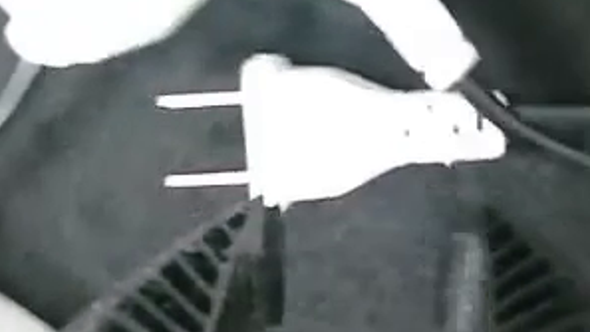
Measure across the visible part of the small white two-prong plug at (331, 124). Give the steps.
Actual size ≈ 2.1 cm
Opposite edges: (317, 200), (343, 69)
Size in pixels = sqrt((343 - 317)^2 + (200 - 69)^2) = 134 px
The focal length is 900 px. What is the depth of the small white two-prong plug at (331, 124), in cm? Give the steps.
Distance = focal length * actual size / size in pixels = 900 * 2.1 / 134 = 14.1 cm
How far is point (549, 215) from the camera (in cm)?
14.0
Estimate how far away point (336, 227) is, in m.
0.15
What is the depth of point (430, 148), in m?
0.14
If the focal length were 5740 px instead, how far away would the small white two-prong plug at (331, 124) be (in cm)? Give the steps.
Distance = focal length * actual size / size in pixels = 5740 * 2.1 / 134 = 90.0 cm
